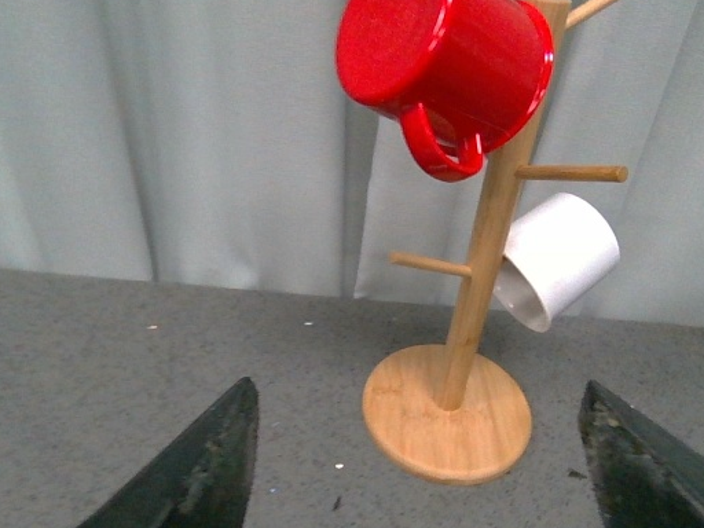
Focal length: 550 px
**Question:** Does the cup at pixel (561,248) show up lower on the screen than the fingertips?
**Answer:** no

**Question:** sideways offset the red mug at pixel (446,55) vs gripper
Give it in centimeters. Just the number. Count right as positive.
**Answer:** +2.2

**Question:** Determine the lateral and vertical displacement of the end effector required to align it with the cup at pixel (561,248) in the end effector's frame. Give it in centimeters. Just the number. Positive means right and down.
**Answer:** (+11.2, +7.4)

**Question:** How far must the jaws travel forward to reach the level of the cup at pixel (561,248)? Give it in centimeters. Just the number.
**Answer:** 22.5

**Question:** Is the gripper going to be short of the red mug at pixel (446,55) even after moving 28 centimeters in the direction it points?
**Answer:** no

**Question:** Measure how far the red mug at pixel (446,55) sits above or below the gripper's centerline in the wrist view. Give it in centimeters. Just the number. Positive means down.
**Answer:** -4.3

